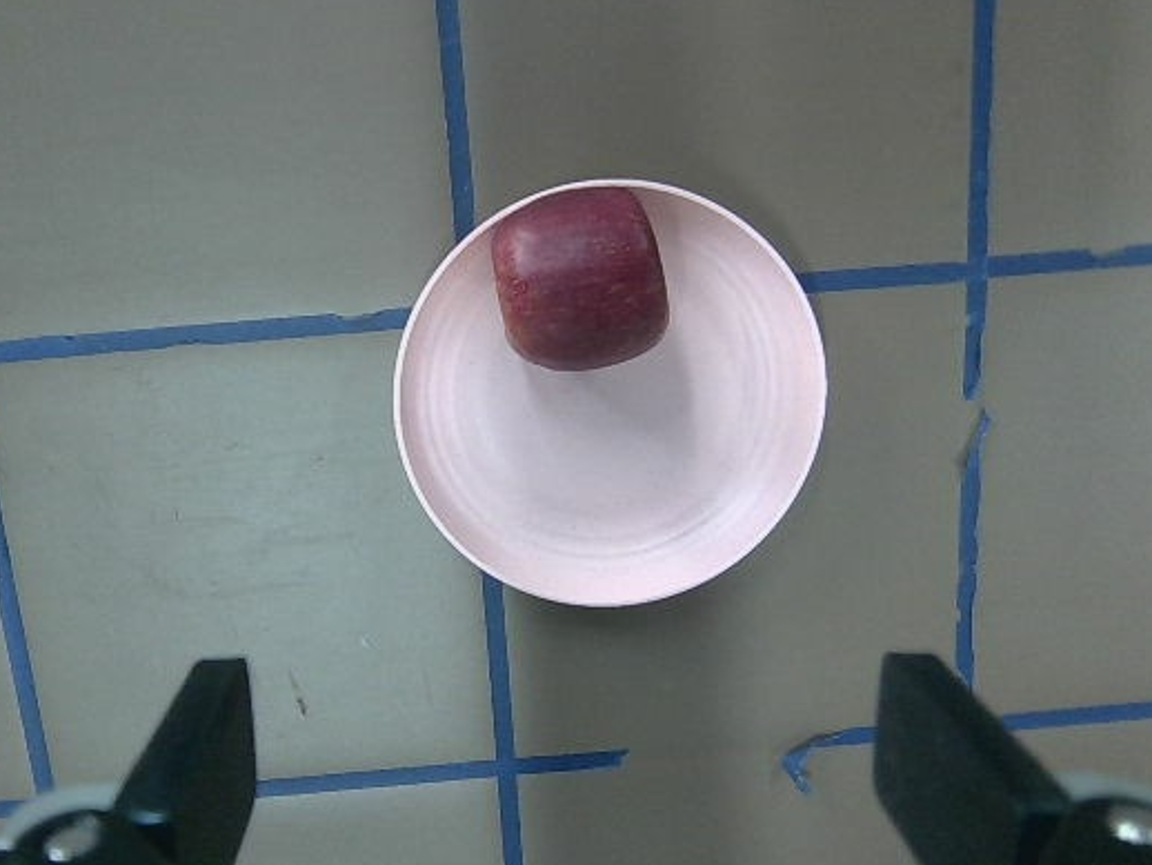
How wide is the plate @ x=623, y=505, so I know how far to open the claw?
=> 19.5 cm.
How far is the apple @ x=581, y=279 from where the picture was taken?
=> 40.3 cm.
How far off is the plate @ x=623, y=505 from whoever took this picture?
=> 50.1 cm.
